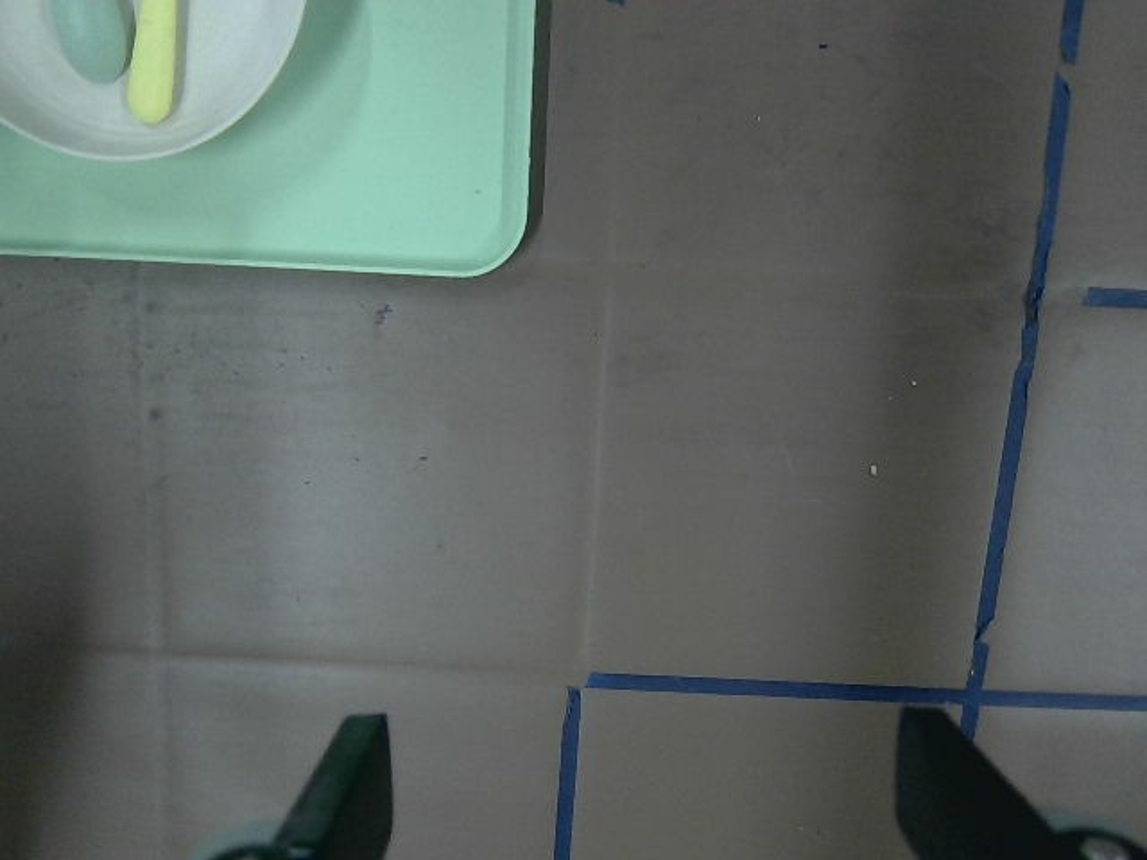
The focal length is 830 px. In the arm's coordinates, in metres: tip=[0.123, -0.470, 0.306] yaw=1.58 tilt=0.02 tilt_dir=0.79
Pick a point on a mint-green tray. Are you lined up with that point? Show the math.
Mint-green tray: pixel (380, 160)
Spot straight below the gripper: (596, 472)
Error right in the image ~ -0.108 m
Error up in the image ~ 0.169 m
Image right, in the arm's axes = (cos(yaw), sin(yaw)) = (cos(1.58), sin(1.58)) = (-0.009, 1.000)
Image up, in the arm's axes = (-sin(yaw), cos(yaw)) = (-1.000, -0.009)
Move = error right * image right + error up * image up = -0.108 * (-0.009, 1.000) + 0.169 * (-1.000, -0.009) = (-0.168, -0.110) m
Target = tip + move = (0.123, -0.470) + (-0.168, -0.110) = (-0.045, -0.580) m
Distance to move = sqrt((-0.168)**2 + (-0.110)**2) = 0.201 m
Lined up (within 0.02 m)? 0.201 >= 0.02, so no
